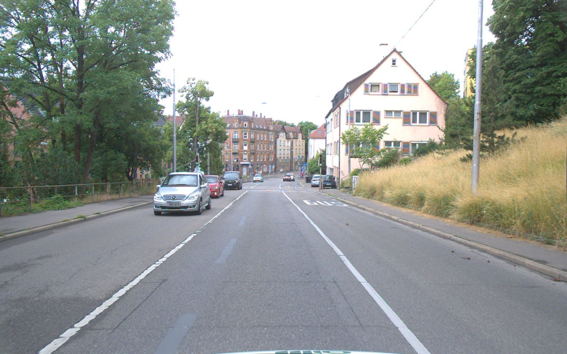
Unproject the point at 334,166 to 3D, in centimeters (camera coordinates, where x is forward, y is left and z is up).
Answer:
(5797, -560, 85)

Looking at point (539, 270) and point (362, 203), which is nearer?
point (539, 270)

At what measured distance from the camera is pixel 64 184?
2185 centimetres

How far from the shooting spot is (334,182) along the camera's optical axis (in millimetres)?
51521

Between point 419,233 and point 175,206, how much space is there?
9.41 meters

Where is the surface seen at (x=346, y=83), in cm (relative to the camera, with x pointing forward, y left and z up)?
(5063, -622, 920)

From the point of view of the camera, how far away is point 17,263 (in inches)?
333

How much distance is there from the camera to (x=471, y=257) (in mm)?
9271

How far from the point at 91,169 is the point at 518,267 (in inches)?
1192

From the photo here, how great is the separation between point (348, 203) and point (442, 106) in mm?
26121

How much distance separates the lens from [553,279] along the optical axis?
7596 mm

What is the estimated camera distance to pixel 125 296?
608cm

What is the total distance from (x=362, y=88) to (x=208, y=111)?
2358cm

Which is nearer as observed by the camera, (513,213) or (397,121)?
(513,213)

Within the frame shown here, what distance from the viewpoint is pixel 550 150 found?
14.6 meters

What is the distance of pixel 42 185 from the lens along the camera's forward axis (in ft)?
69.8

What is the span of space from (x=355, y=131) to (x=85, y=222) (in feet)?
96.4

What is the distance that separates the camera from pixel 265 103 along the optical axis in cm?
4279

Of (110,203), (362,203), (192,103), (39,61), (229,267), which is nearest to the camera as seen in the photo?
(229,267)

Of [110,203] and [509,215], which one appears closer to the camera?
[509,215]

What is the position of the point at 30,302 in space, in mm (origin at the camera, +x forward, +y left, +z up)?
(5880, 3177, -1508)

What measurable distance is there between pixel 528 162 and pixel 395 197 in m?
8.31

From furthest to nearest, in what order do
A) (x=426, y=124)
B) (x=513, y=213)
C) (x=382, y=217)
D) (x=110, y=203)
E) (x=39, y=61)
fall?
(x=426, y=124) > (x=39, y=61) > (x=110, y=203) > (x=382, y=217) > (x=513, y=213)
